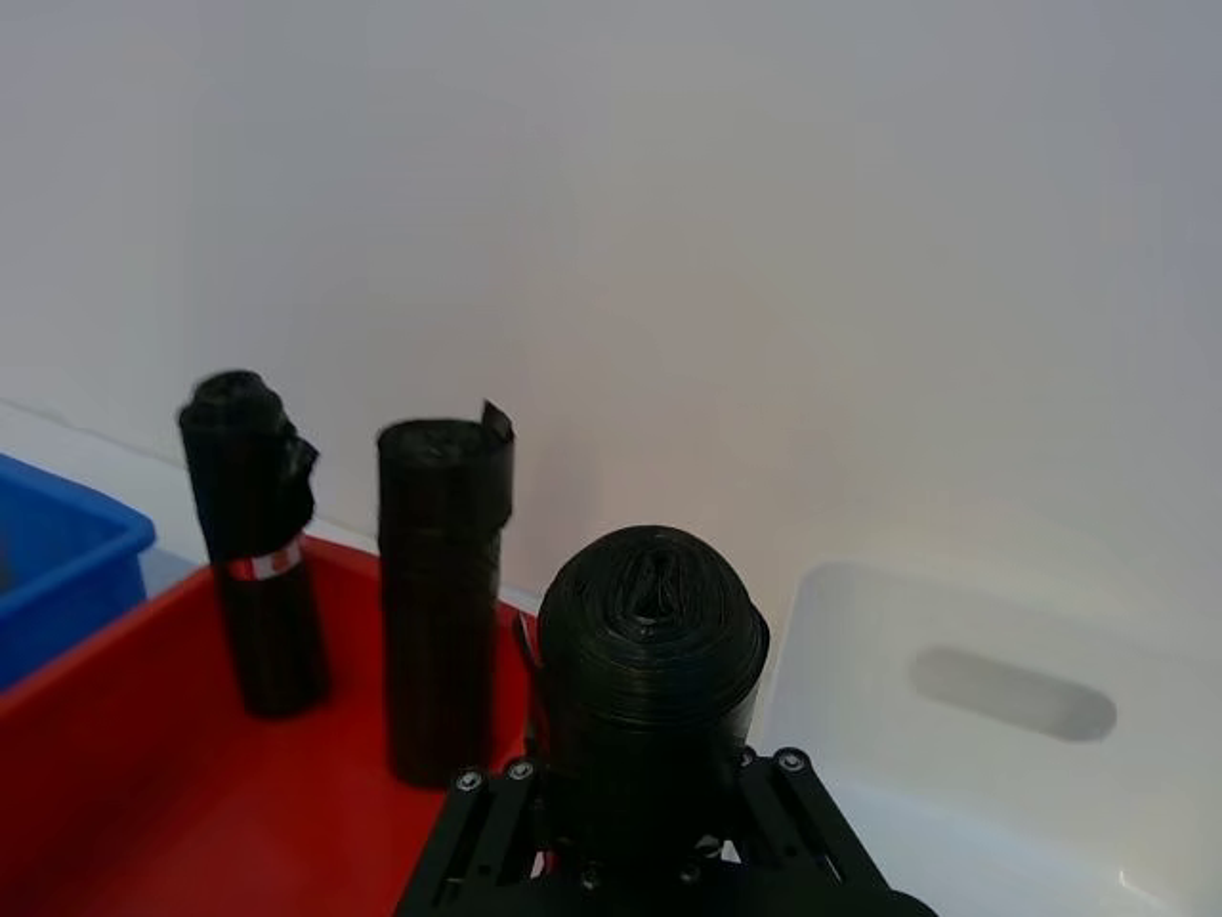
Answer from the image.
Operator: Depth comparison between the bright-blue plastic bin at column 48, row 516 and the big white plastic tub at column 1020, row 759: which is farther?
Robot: the bright-blue plastic bin
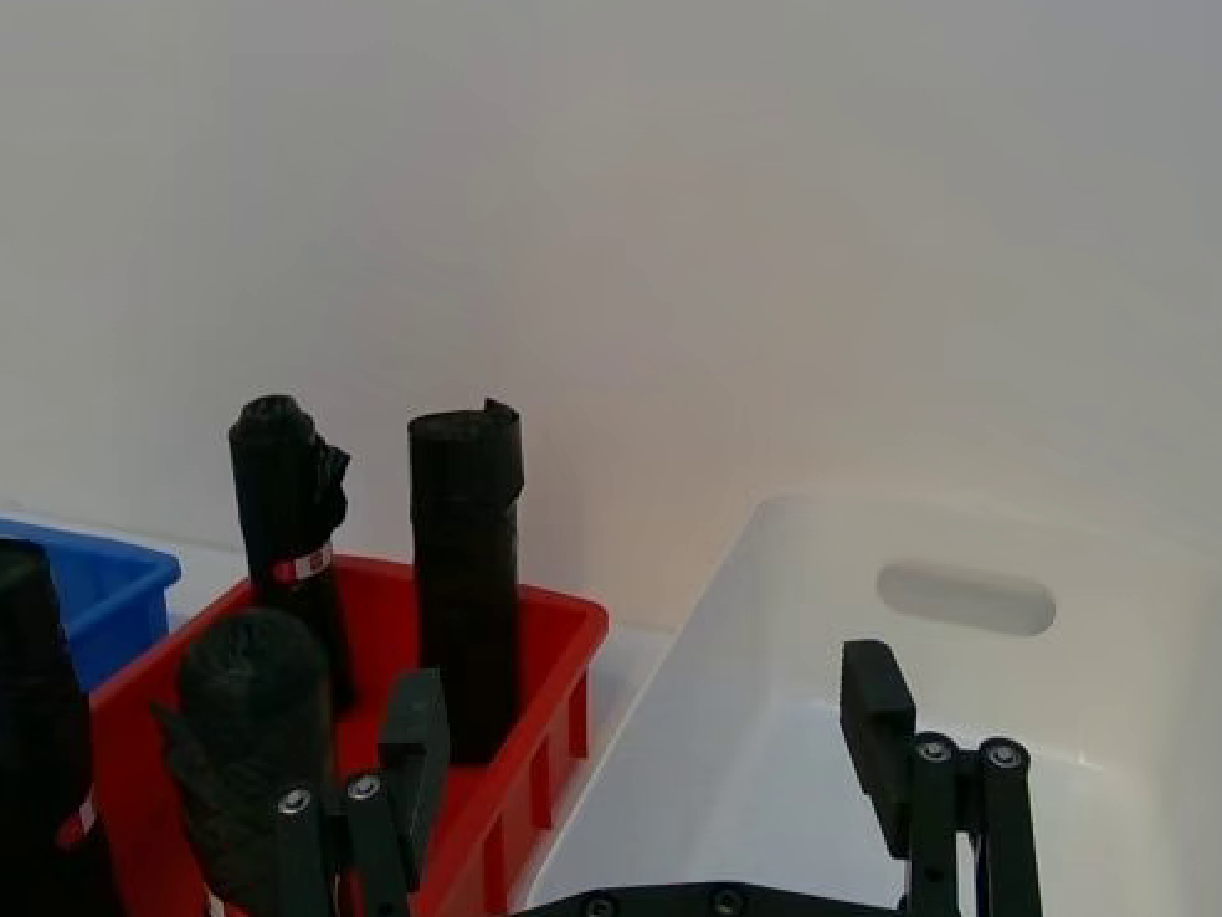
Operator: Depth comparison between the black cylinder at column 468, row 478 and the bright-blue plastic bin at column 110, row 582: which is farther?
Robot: the bright-blue plastic bin
